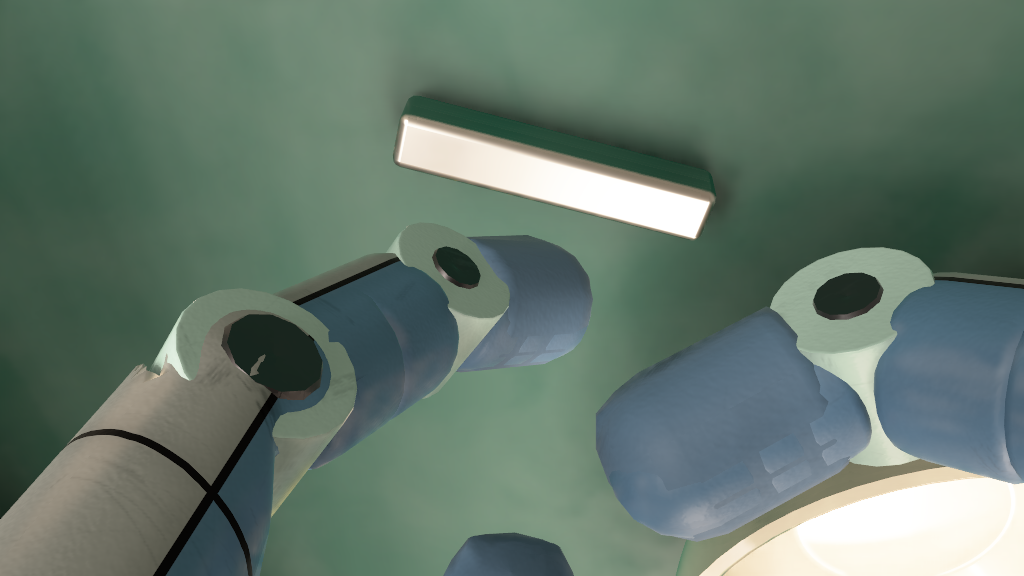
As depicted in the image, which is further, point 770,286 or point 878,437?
point 770,286

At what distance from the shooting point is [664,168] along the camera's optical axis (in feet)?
0.611

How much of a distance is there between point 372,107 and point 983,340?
13.8 cm

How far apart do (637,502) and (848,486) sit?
95 millimetres

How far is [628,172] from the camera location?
0.182 meters

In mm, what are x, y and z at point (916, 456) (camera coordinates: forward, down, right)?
(88, 16, 39)

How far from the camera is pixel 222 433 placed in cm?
7.4

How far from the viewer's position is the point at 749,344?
0.091 meters

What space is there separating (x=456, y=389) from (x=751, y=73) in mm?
105

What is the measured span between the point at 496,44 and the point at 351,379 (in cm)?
10.9

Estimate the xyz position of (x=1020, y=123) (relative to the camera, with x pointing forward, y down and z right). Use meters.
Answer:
(0.181, -0.032, 0.100)

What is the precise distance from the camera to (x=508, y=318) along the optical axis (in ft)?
0.384

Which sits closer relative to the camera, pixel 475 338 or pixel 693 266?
pixel 475 338

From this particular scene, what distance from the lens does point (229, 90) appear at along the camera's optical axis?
19.0cm

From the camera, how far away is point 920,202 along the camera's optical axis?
0.632 ft

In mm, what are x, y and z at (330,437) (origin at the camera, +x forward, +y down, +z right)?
(84, 14, -16)

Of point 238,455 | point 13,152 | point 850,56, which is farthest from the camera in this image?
point 13,152

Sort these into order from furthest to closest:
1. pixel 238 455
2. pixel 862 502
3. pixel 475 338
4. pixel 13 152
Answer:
pixel 862 502 → pixel 13 152 → pixel 475 338 → pixel 238 455

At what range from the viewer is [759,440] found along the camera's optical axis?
8.7 cm

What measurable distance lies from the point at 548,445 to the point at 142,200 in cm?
11.6

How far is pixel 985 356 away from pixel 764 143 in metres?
0.116

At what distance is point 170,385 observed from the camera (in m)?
0.076
